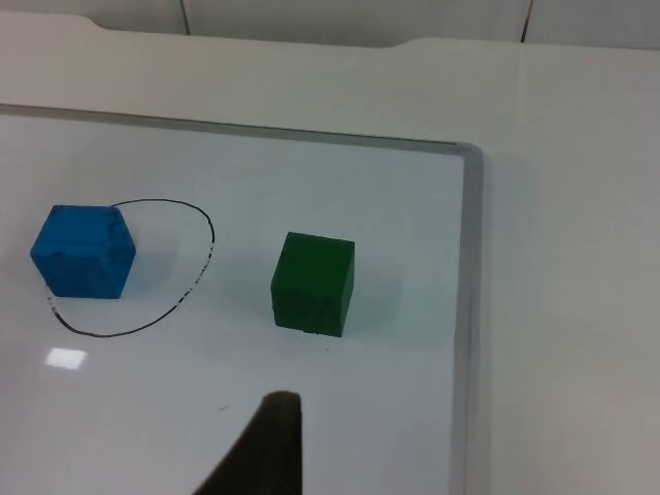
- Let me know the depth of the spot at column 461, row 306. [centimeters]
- I'd say 45.1 cm.
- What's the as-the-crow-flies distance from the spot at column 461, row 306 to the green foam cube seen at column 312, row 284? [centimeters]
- roughly 11.7 cm
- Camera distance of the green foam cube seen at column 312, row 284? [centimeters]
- Estimated at 40.5 cm.
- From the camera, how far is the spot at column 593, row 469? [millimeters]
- 372 mm.
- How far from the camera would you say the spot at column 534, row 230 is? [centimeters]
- Somewhere near 50.2 cm.
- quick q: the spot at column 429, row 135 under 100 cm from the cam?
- Yes
